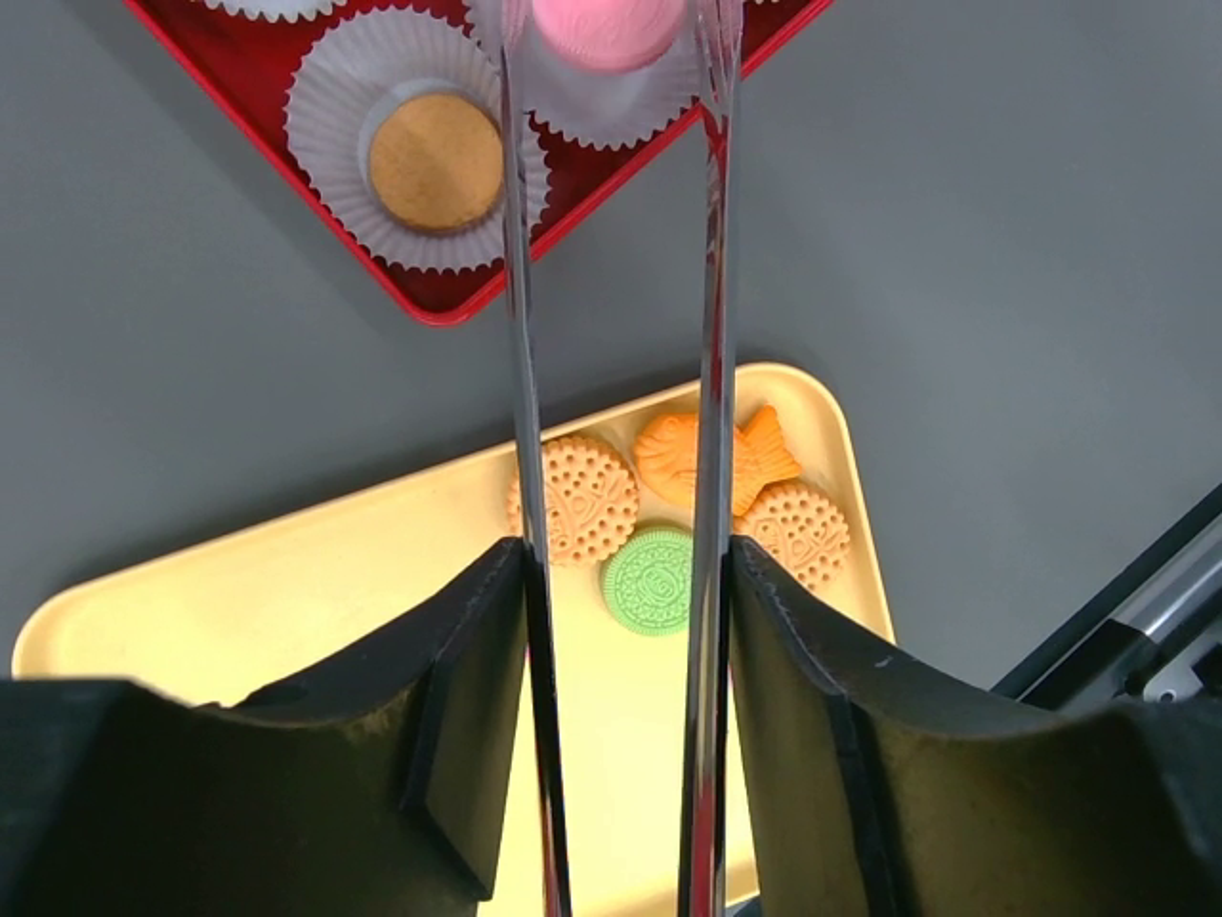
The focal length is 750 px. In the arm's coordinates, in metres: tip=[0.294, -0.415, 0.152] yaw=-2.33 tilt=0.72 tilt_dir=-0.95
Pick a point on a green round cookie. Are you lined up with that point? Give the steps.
Green round cookie: pixel (646, 577)
Going straight down, the gripper lands at: (575, 458)
Gap right in the image ≈ 0.027 m
Gap up in the image ≈ -0.049 m
Image right, in the arm's axes = (cos(yaw), sin(yaw)) = (cos(-2.33), sin(-2.33)) = (-0.688, -0.725)
Image up, in the arm's axes = (-sin(yaw), cos(yaw)) = (0.725, -0.688)
Move = gap right × image right + gap up × image up = 0.027 × (-0.688, -0.725) + (-0.049) × (0.725, -0.688) = (-0.054, 0.014) m
New position = tip + move = (0.294, -0.415) + (-0.054, 0.014) = (0.240, -0.401) m
Length of the move = √((-0.054)² + 0.014²) = 0.056 m
Lined up (within 0.02 m)? 0.056 ≥ 0.02, so no
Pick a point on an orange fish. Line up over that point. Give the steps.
Orange fish: pixel (669, 447)
Going straight down, the gripper lands at: (575, 458)
Gap right in the image ≈ 0.033 m
Gap up in the image ≈ 0.003 m
Image right, in the arm's axes = (cos(yaw), sin(yaw)) = (cos(-2.33), sin(-2.33)) = (-0.688, -0.725)
Image up, in the arm's axes = (-sin(yaw), cos(yaw)) = (0.725, -0.688)
Move = gap right × image right + gap up × image up = 0.033 × (-0.688, -0.725) + 0.003 × (0.725, -0.688) = (-0.021, -0.026) m
New position = tip + move = (0.294, -0.415) + (-0.021, -0.026) = (0.273, -0.441) m
Length of the move = √((-0.021)² + (-0.026)²) = 0.033 m
Lined up already (within 0.02 m)? 0.033 ≥ 0.02, so no
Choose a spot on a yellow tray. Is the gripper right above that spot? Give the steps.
Yellow tray: pixel (218, 619)
Going straight down, the gripper lands at: (575, 458)
Gap right in the image ≈ -0.132 m
Gap up in the image ≈ -0.060 m
Image right, in the arm's axes = (cos(yaw), sin(yaw)) = (cos(-2.33), sin(-2.33)) = (-0.688, -0.725)
Image up, in the arm's axes = (-sin(yaw), cos(yaw)) = (0.725, -0.688)
Move = gap right × image right + gap up × image up = -0.132 × (-0.688, -0.725) + (-0.060) × (0.725, -0.688) = (0.047, 0.137) m
New position = tip + move = (0.294, -0.415) + (0.047, 0.137) = (0.341, -0.278) m
Length of the move = √(0.047² + 0.137²) = 0.145 m
Lined up (within 0.02 m)? 0.145 ≥ 0.02, so no
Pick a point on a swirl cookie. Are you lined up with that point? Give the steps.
Swirl cookie: pixel (592, 495)
Going straight down, the gripper lands at: (575, 458)
Gap right in the image ≈ 0.007 m
Gap up in the image ≈ -0.014 m
Image right, in the arm's axes = (cos(yaw), sin(yaw)) = (cos(-2.33), sin(-2.33)) = (-0.688, -0.725)
Image up, in the arm's axes = (-sin(yaw), cos(yaw)) = (0.725, -0.688)
Move = gap right × image right + gap up × image up = 0.007 × (-0.688, -0.725) + (-0.014) × (0.725, -0.688) = (-0.015, 0.005) m
New position = tip + move = (0.294, -0.415) + (-0.015, 0.005) = (0.279, -0.410) m
Length of the move = √((-0.015)² + 0.005²) = 0.016 m
Lined up (within 0.02 m)? 0.016 < 0.02, so yes
